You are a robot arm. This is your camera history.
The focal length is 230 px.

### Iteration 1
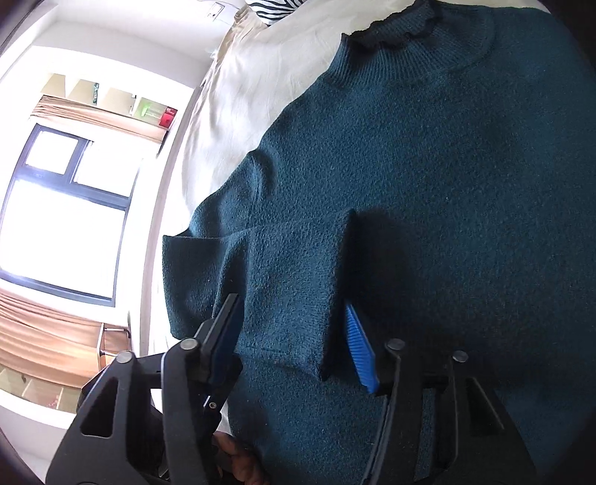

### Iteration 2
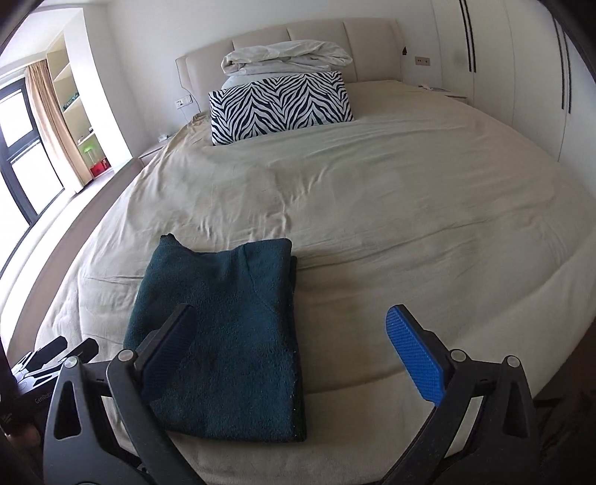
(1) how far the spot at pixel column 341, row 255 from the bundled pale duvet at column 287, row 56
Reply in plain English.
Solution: The direct distance between the spot at pixel column 341, row 255 and the bundled pale duvet at column 287, row 56 works out to 101.6 centimetres.
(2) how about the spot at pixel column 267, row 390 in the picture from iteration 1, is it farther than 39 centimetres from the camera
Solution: nope
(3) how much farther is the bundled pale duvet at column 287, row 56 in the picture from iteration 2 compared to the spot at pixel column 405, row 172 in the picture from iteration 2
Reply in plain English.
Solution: Behind the spot at pixel column 405, row 172 in the picture from iteration 2, at a greater camera distance, sits the bundled pale duvet at column 287, row 56 in the picture from iteration 2, by 39.1 centimetres.
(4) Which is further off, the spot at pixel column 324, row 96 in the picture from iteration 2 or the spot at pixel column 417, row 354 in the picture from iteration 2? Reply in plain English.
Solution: Comparing how far the spot at pixel column 324, row 96 in the picture from iteration 2 and the spot at pixel column 417, row 354 in the picture from iteration 2 are from the camera, the farther is the spot at pixel column 324, row 96 in the picture from iteration 2.
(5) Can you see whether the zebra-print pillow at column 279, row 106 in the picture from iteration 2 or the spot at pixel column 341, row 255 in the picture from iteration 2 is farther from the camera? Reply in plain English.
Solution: Of the zebra-print pillow at column 279, row 106 in the picture from iteration 2 and the spot at pixel column 341, row 255 in the picture from iteration 2, the one sitting further away is the zebra-print pillow at column 279, row 106 in the picture from iteration 2.
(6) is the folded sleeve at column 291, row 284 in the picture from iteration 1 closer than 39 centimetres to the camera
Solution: yep
